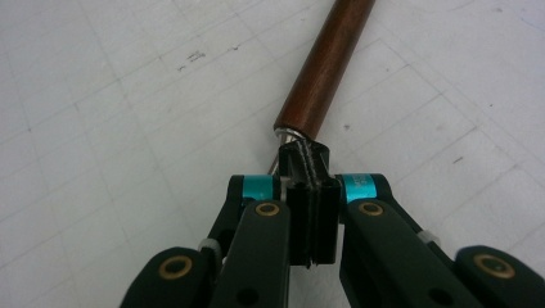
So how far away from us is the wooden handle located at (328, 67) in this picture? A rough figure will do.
11cm

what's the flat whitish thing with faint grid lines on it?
it's a scuffed, light-coloured work surface.

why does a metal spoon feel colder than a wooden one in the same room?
metal conducts heat away from your hand faster than wood does.

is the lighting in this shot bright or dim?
dim

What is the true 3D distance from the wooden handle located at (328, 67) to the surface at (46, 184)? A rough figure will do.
13cm

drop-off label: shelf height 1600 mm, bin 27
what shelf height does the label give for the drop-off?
1600 mm

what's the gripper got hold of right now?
a tool with a brown handle

